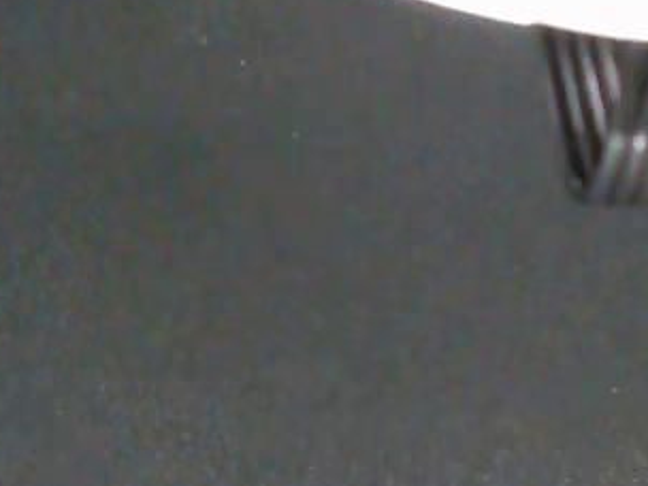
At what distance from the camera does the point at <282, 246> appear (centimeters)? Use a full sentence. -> In this image, the depth of the point at <282, 246> is roughly 22.8 centimeters.
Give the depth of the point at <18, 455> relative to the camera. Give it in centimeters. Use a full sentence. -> Measured from the camera, the point at <18, 455> is 23.0 centimeters away.
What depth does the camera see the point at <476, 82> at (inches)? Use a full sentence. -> From the lens, the point at <476, 82> is about 8.9 inches away.
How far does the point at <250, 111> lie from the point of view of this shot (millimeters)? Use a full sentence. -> The distance between the lens and the point at <250, 111> is 230 millimeters.
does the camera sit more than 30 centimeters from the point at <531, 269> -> no
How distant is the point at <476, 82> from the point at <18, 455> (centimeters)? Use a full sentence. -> A string stretched from the point at <18, 455> to the point at <476, 82> would measure 10.3 centimeters.
